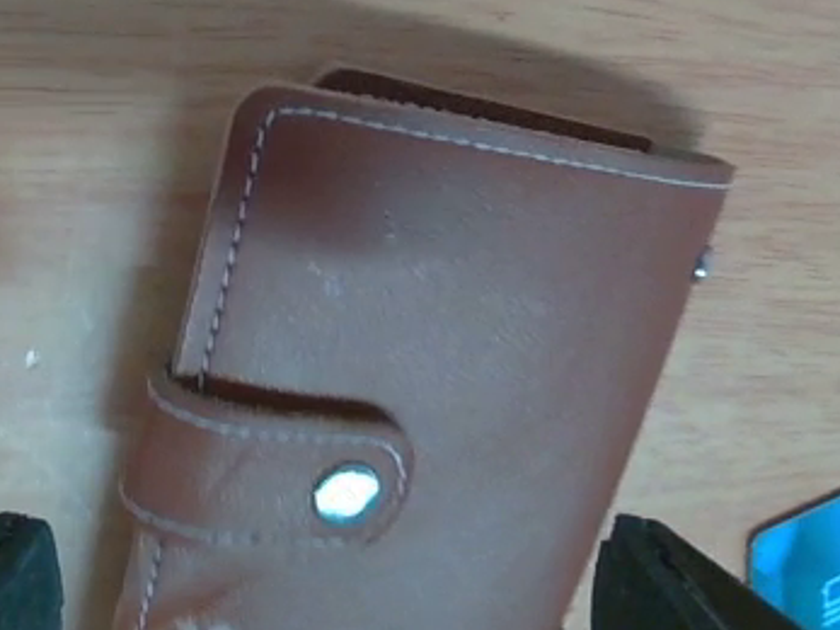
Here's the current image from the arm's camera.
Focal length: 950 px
If the gripper travels 70 millimeters the way it's pointing, do its fingertips pass the point level with the card holder at 441,284? Reply YES or NO.
YES
For the card holder at 441,284 to come in line with the fixed gripper, does it have to move right? Reply YES or NO.
NO
Avoiding the card holder at 441,284: gripper up or down in frame?
Down
